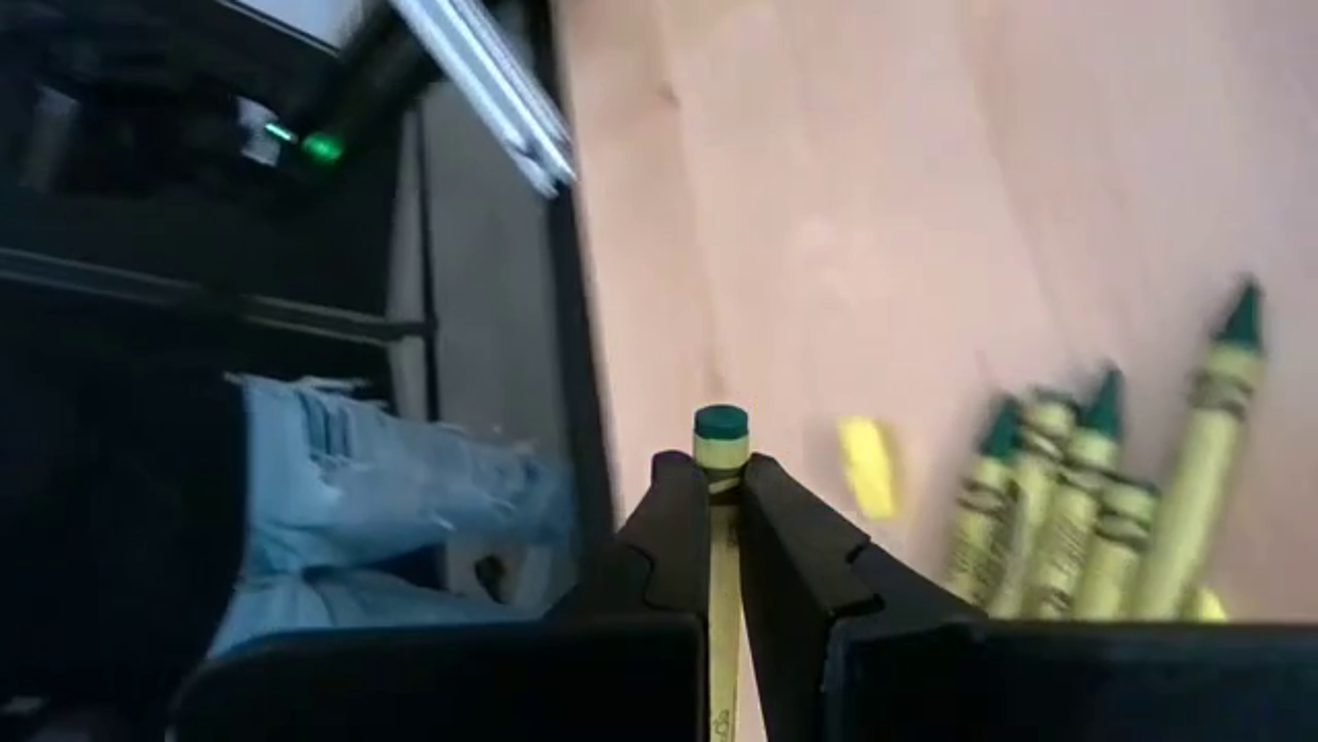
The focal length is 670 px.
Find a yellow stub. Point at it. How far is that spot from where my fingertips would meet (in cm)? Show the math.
Where the fingertips would meet: pixel (738, 486), depth ≈ 10.9 cm
Yellow stub: pixel (870, 464), depth ≈ 16.3 cm
Forward = object depth - fingertip depth = 16.3 - 10.9 = 5.4 cm
Right of the fingertips ≈ 3.7 cm
Down from the fingertips ≈ 0.4 cm
Distance = √(forward² + right² + down²) = √(5.4² + 3.7² + 0.4²) = 6.6 cm
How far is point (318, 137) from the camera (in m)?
0.405
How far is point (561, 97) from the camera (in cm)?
27.2
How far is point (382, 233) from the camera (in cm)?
200.1
